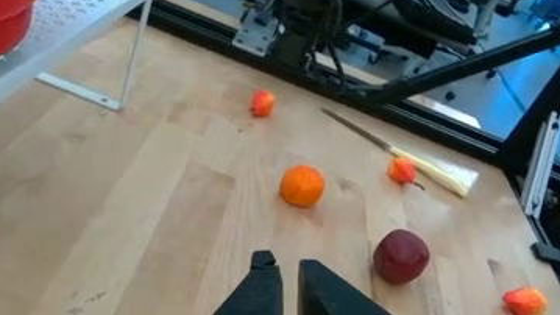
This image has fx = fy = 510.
(1) Grasp planning: width of the fruit near (403, 251)?
Solution: Approx. 0.046 m
(2) what depth is the fruit near (403, 251) at
Solution: Approx. 0.429 m
